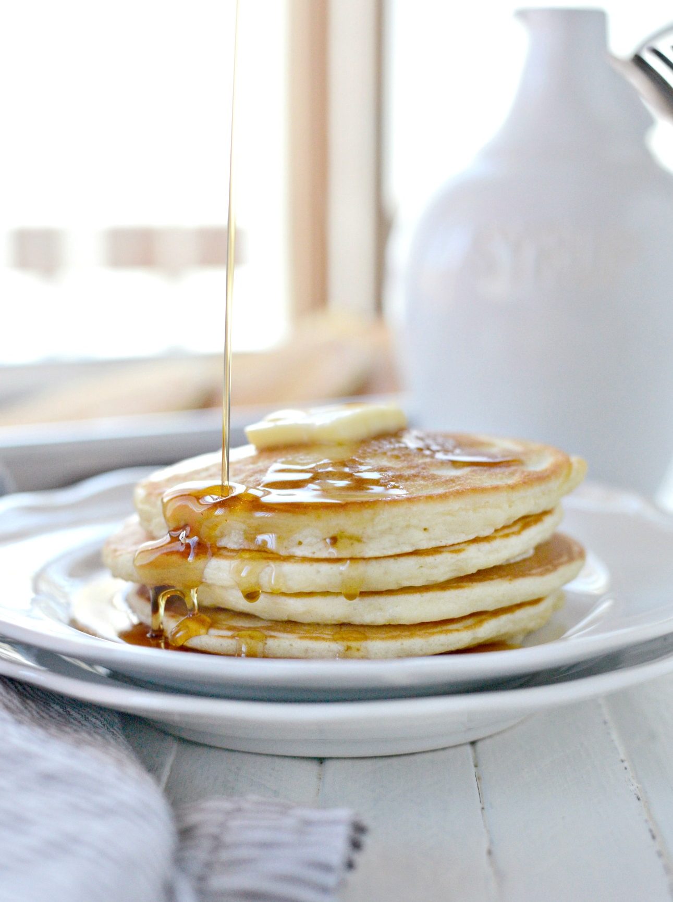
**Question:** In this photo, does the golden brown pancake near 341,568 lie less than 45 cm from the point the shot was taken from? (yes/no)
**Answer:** yes

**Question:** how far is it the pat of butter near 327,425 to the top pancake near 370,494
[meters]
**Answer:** 0.039 m

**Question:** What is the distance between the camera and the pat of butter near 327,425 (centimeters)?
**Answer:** 34.9 cm

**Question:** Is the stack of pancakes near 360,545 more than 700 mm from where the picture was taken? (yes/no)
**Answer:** no

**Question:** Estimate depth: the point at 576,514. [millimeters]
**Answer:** 421 mm

